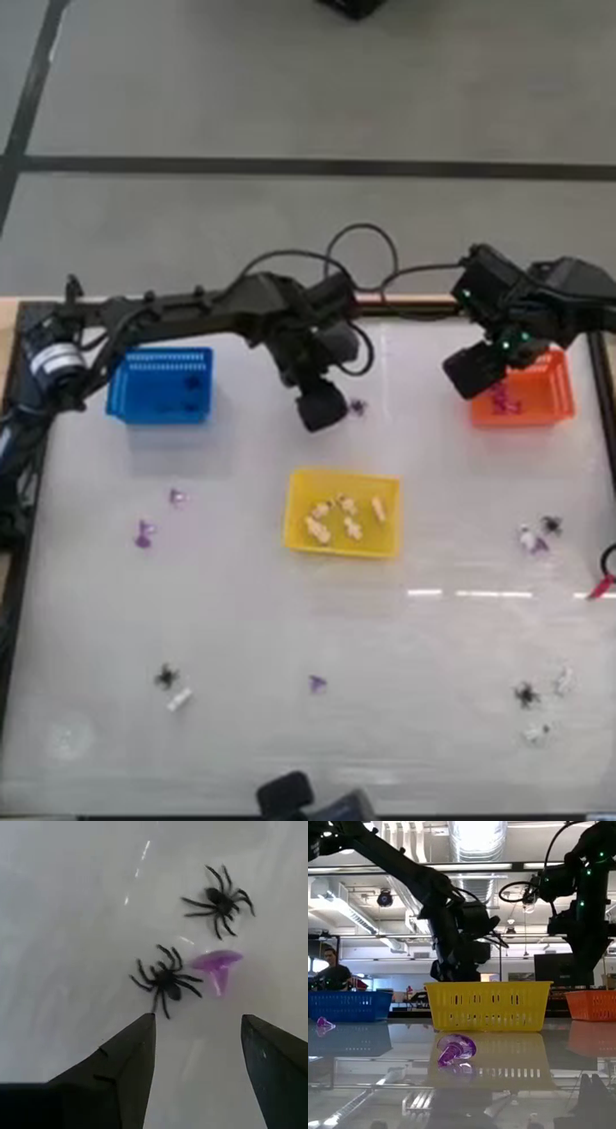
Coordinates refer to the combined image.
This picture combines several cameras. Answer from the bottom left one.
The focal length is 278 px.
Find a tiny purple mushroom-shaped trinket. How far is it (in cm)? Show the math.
Location: (217, 964)
Edges: (208, 975), (234, 951)
Span in pixels = √((234 - 208)² + (975 - 951)²) = 35 px
Real span ≈ 1.8 cm
Depth = focal length · real span / span in pixels = 278 · 1.8 / 35 = 14.3 cm
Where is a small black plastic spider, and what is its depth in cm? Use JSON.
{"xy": [165, 981], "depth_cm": 13.0}
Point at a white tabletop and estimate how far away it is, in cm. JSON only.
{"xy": [10, 941], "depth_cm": 11.9}
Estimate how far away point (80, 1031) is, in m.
0.128
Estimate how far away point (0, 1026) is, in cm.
12.2
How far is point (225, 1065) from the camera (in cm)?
14.1
